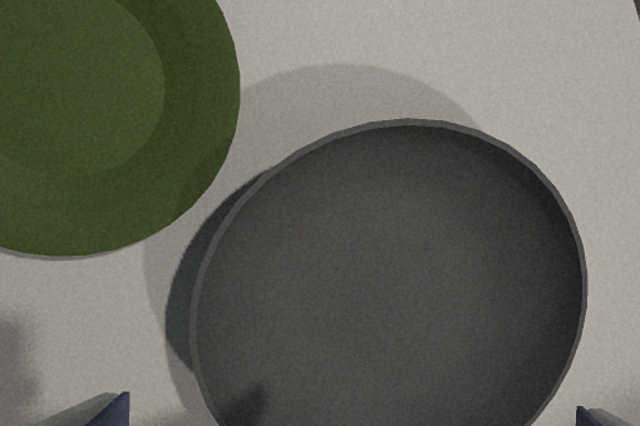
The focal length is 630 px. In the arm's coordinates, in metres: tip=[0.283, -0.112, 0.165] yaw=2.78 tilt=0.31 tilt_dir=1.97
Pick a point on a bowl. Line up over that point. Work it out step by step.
Bowl: at (390, 286)
Spot straight below the gripper: (279, 202)
Error right in the image ~ 0.059 m
Error up in the image ~ -0.051 m
Image right, in the arm's axes = (cos(yaw), sin(yaw)) = (cos(2.78), sin(2.78)) = (-0.935, 0.354)
Image up, in the arm's axes = (-sin(yaw), cos(yaw)) = (-0.354, -0.935)
Move = error right * image right + error up * image up = 0.059 * (-0.935, 0.354) + (-0.051) * (-0.354, -0.935) = (-0.037, 0.069) m
Goal = tip + move = (0.283, -0.112) + (-0.037, 0.069) = (0.246, -0.043) m
Distance to move = sqrt((-0.037)**2 + 0.069**2) = 0.078 m
Lined up to begin with (within 0.02 m)? 0.078 >= 0.02, so no
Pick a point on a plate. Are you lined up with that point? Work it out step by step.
Plate: at (90, 107)
Spot straight below the gripper: (279, 202)
Error right in the image ~ -0.081 m
Error up in the image ~ 0.042 m
Image right, in the arm's axes = (cos(yaw), sin(yaw)) = (cos(2.78), sin(2.78)) = (-0.935, 0.354)
Image up, in the arm's axes = (-sin(yaw), cos(yaw)) = (-0.354, -0.935)
Move = error right * image right + error up * image up = -0.081 * (-0.935, 0.354) + 0.042 * (-0.354, -0.935) = (0.061, -0.068) m
Goal = tip + move = (0.283, -0.112) + (0.061, -0.068) = (0.344, -0.180) m
Distance to move = sqrt(0.061**2 + (-0.068)**2) = 0.091 m
Lined up (within 0.02 m)? 0.091 >= 0.02, so no
